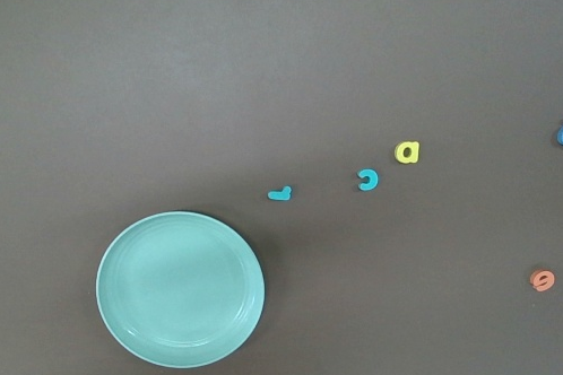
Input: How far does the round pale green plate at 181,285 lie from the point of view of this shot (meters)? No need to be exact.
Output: 0.54 meters
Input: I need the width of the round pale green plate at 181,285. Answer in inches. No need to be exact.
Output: 8 inches
